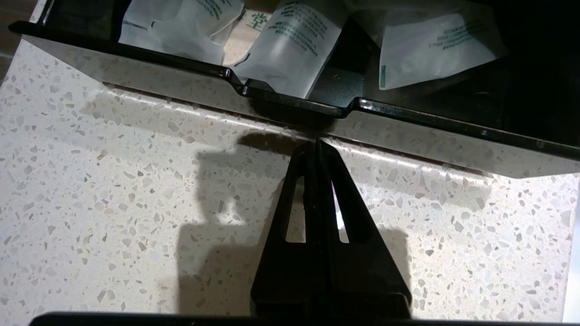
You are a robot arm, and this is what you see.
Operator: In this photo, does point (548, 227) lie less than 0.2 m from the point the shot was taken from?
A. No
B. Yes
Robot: B.
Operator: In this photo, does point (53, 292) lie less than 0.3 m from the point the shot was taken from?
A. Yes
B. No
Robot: A.
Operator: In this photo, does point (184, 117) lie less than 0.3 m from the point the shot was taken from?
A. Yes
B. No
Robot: A.
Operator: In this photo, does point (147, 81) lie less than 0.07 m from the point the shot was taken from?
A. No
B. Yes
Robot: A.
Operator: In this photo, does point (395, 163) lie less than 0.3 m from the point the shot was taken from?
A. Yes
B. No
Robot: A.
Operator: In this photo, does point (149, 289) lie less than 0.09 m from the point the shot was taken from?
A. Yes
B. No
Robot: B.
